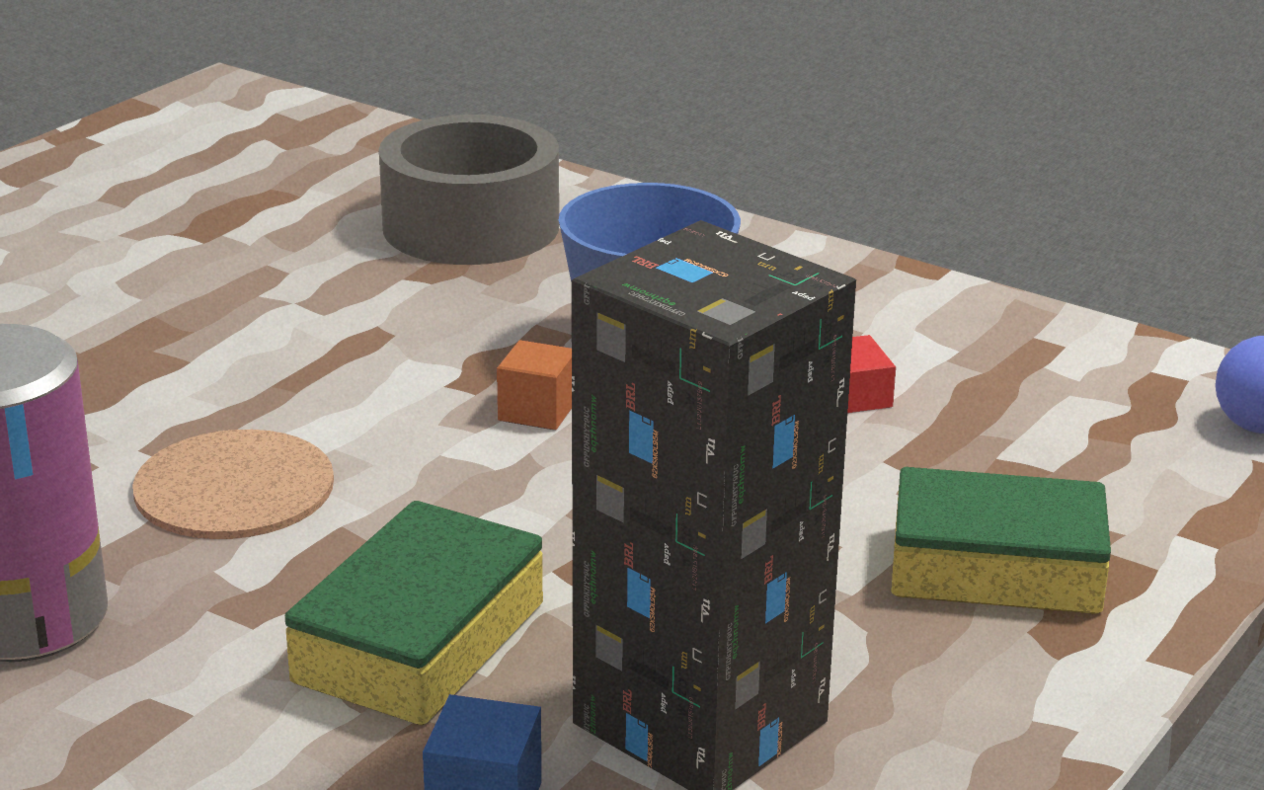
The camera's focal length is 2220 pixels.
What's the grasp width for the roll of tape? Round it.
10 centimeters

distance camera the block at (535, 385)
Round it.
104 centimeters

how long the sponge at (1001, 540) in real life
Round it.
9 centimeters

